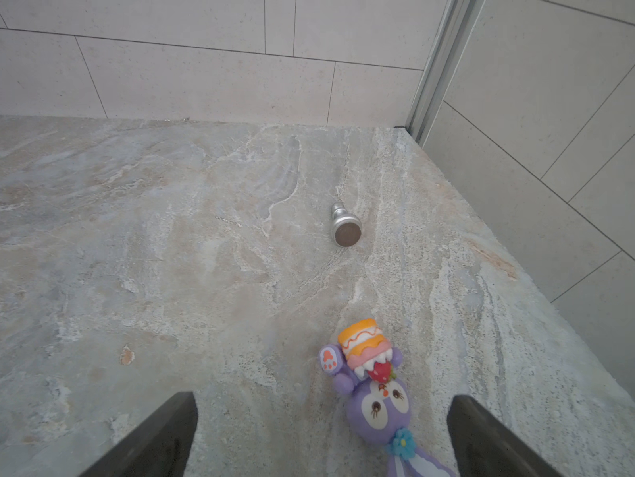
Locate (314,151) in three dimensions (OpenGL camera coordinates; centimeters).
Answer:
(-0.5, 10.5, -35.7)

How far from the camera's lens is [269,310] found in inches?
7.83

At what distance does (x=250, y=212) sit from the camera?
0.265 meters

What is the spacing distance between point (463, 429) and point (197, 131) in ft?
1.266

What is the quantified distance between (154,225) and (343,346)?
196 millimetres

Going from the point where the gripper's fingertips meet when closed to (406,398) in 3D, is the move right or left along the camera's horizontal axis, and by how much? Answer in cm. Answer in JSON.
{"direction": "right", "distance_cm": 4.8}

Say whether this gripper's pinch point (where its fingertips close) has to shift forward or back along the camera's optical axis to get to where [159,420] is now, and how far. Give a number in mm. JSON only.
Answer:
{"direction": "back", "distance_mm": 17}

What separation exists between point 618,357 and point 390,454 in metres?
0.260

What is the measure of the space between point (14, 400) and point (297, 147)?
1.054ft

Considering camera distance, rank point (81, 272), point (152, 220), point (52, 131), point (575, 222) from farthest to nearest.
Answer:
1. point (52, 131)
2. point (575, 222)
3. point (152, 220)
4. point (81, 272)

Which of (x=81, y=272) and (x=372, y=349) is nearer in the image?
(x=372, y=349)

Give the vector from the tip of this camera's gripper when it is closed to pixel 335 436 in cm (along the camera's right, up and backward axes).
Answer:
(0.9, -5.2, -5.8)

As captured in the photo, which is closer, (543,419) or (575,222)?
(543,419)

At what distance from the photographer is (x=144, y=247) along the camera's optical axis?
223mm

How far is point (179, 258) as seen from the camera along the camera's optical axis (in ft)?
0.721

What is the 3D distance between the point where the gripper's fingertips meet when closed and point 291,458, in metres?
0.076

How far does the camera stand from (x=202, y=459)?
0.136 m

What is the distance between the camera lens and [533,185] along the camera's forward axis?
1.011 feet

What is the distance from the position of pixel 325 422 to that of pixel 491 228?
33.3cm

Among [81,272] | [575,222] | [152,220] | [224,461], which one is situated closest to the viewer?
[224,461]

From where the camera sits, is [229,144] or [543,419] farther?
[229,144]

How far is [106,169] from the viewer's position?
28.2 centimetres

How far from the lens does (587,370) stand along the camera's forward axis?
0.197m

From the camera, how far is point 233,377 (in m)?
0.164

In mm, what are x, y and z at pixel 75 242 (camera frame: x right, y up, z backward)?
(-195, -3, -218)

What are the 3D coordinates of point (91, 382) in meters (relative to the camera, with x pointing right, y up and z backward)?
(-0.132, -0.078, -0.154)

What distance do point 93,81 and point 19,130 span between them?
0.096 m
